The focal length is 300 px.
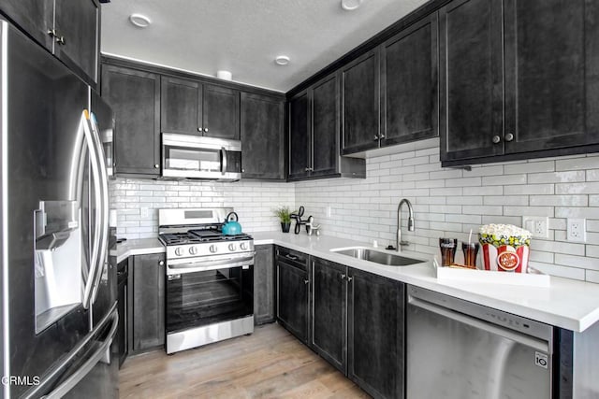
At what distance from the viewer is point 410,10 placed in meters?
1.96

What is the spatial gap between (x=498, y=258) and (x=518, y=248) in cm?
10

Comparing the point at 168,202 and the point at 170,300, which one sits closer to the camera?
the point at 170,300

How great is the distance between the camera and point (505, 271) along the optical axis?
4.79 feet

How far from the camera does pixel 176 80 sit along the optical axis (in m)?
2.88

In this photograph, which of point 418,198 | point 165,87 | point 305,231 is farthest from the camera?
point 305,231

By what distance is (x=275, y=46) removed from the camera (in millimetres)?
2457

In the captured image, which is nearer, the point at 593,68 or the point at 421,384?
the point at 593,68

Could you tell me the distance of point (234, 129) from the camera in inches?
126

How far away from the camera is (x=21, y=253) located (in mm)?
862

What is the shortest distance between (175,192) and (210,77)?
1.27 meters

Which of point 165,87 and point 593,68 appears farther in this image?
point 165,87

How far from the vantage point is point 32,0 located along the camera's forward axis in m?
1.08

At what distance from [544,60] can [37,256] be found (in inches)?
84.6

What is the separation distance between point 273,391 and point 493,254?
1.68 m

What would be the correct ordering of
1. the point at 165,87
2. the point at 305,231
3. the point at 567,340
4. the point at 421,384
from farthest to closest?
1. the point at 305,231
2. the point at 165,87
3. the point at 421,384
4. the point at 567,340

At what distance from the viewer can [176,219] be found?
10.3ft

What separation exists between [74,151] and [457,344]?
6.06ft

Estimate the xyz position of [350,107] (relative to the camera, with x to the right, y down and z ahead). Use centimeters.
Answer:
(43, -78, 251)

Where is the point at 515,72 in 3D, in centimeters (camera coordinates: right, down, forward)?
(105, -62, 144)

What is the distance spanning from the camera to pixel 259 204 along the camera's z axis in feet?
12.3

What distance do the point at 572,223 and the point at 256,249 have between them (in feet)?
7.91

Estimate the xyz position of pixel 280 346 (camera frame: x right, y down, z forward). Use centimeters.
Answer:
(-17, 133, 268)
